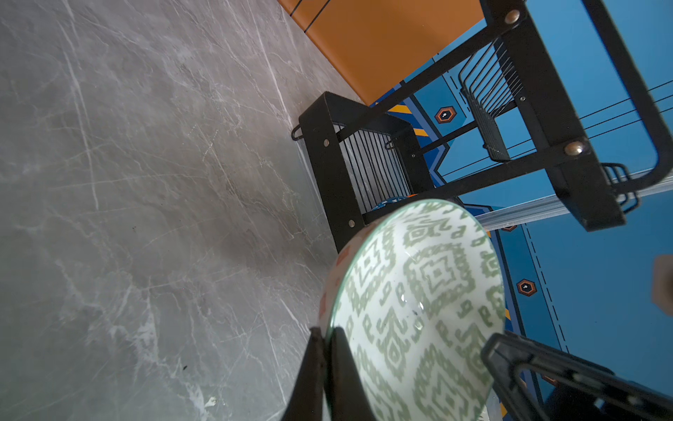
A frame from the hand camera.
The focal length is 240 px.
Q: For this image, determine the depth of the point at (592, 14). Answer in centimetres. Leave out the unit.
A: 15
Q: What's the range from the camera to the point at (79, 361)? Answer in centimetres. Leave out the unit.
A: 14
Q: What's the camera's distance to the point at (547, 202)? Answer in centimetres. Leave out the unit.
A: 72
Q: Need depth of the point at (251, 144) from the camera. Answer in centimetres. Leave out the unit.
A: 28
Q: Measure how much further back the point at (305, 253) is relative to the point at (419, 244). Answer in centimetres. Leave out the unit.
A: 15
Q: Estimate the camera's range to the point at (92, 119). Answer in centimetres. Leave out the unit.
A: 18
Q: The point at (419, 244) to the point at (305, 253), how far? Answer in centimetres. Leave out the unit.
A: 17
